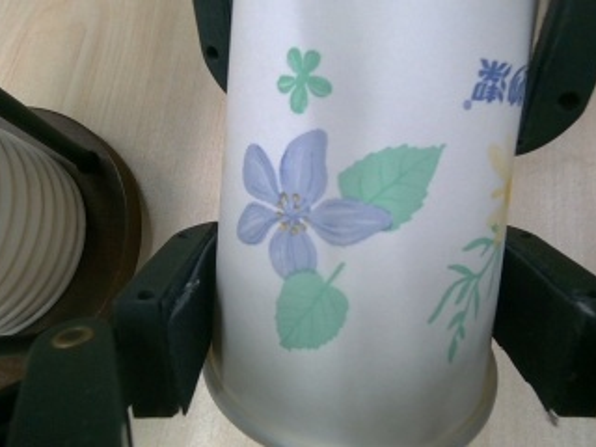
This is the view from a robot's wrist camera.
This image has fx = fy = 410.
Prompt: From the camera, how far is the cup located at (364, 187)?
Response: Estimated at 5.4 centimeters.

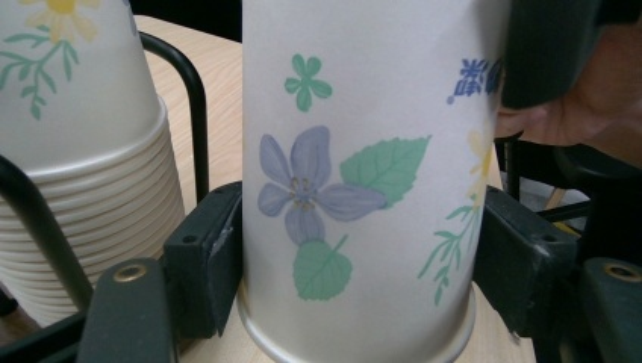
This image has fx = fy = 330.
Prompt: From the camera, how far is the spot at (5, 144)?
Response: Estimated at 8.4 centimeters.

